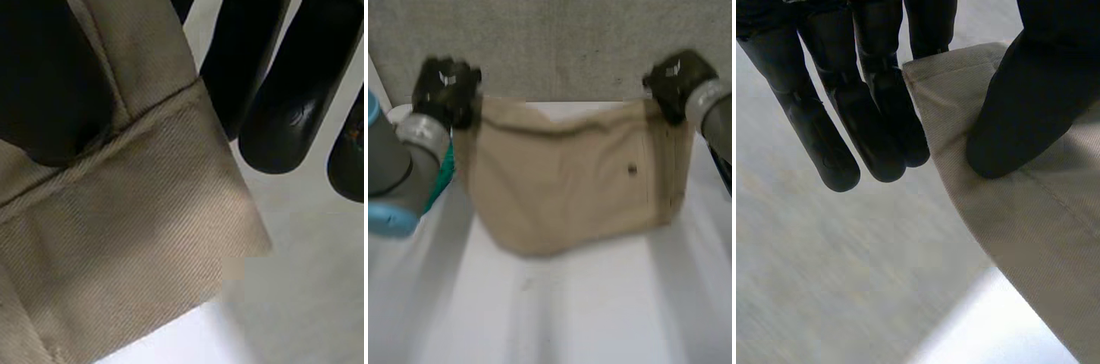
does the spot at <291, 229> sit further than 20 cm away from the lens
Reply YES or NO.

YES

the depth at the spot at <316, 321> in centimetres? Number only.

58.7

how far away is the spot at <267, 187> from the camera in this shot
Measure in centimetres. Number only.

59.8

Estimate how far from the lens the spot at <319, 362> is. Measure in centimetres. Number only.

58.9

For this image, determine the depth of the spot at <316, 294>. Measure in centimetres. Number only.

58.5

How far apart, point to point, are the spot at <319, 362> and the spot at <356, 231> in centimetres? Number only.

14.9

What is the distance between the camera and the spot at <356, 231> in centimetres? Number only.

56.2

